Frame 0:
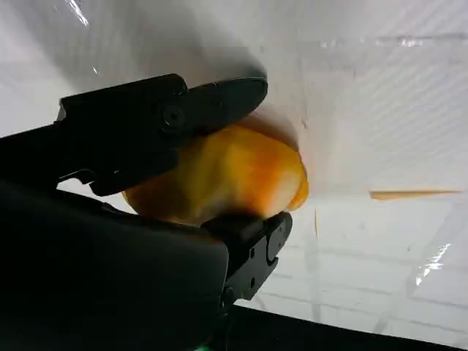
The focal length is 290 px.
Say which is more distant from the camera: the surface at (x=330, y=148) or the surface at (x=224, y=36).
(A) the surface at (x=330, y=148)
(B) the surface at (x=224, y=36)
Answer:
A
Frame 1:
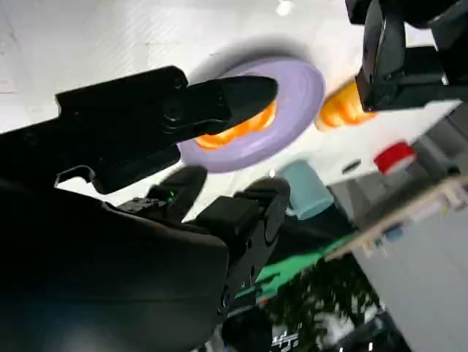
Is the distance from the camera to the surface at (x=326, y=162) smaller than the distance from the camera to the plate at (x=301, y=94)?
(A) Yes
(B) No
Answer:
B
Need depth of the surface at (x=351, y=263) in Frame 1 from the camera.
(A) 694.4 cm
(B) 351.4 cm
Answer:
B
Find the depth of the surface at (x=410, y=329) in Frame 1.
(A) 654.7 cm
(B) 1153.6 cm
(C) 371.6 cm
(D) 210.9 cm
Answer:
D
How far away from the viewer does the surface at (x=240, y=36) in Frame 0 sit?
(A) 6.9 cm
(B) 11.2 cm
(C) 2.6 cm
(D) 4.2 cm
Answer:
B
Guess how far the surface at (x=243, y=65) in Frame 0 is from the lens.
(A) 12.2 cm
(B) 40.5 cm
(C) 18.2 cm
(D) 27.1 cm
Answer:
A
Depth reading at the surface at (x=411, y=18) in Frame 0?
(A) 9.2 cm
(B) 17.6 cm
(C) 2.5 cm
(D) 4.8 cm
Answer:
A
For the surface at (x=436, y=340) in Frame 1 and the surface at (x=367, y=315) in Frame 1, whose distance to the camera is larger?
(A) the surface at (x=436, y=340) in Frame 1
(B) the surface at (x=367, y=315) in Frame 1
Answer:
B
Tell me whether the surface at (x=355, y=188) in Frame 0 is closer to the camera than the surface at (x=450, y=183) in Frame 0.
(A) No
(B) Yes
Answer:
A
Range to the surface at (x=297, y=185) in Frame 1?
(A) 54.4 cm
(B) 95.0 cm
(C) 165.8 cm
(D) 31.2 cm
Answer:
A
